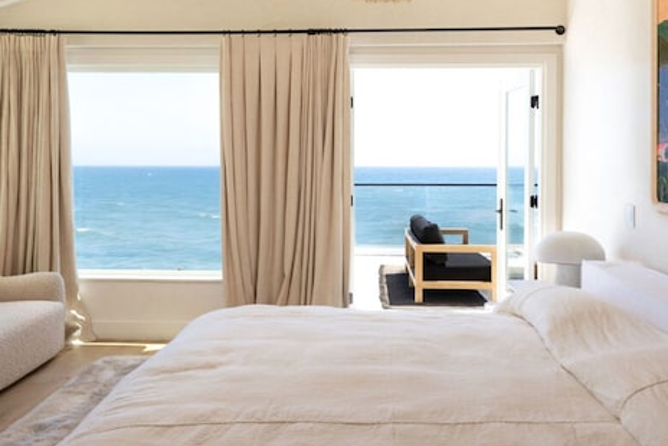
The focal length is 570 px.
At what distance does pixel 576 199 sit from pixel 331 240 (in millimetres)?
1581

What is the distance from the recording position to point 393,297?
18.4ft

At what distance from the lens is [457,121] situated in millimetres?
12150

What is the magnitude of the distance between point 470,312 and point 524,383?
34.6 inches

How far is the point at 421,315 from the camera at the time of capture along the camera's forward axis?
244cm

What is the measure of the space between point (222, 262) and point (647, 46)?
2799 millimetres

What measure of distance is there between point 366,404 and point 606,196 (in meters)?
2.12

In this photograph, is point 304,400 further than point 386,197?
No

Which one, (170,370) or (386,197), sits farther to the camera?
(386,197)

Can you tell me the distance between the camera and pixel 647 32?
8.15 ft

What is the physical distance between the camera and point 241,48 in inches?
149

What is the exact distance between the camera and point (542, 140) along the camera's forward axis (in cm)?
381

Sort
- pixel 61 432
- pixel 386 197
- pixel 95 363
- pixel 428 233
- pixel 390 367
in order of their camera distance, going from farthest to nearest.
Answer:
1. pixel 386 197
2. pixel 428 233
3. pixel 95 363
4. pixel 61 432
5. pixel 390 367

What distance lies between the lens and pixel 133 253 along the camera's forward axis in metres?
4.58

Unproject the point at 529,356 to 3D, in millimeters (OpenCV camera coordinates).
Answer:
(644, 438, 1885)

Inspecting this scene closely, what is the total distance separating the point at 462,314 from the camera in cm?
246

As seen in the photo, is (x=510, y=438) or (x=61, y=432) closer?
(x=510, y=438)

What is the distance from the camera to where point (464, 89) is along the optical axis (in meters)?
11.8

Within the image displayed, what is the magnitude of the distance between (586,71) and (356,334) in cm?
224

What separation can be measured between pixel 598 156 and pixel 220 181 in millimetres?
2357

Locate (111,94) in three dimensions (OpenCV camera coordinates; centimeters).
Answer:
(-170, -99, 434)

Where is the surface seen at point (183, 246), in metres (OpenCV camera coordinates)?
(-1.33, 0.21, 5.08)

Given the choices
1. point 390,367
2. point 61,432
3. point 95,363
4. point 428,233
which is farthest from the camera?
point 428,233
